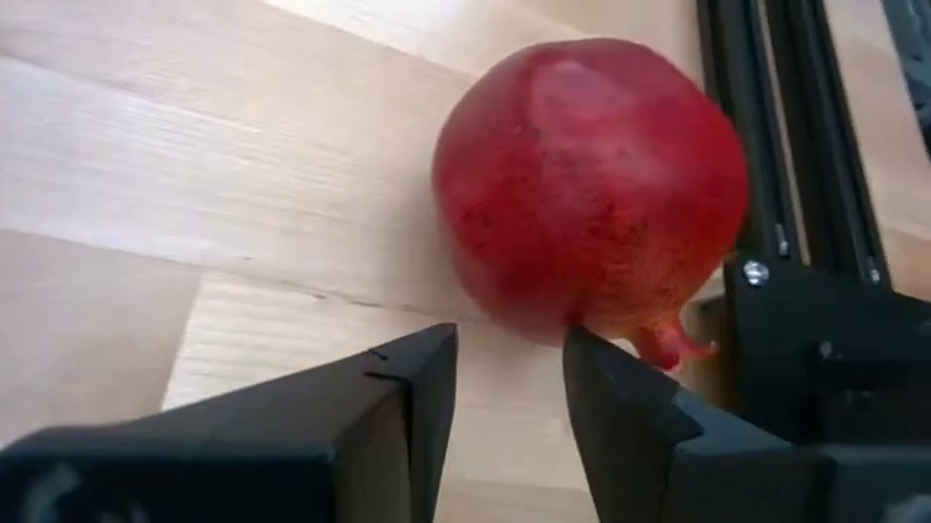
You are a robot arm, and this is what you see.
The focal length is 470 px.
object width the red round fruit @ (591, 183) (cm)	7.1
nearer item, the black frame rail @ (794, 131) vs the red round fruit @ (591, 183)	red round fruit
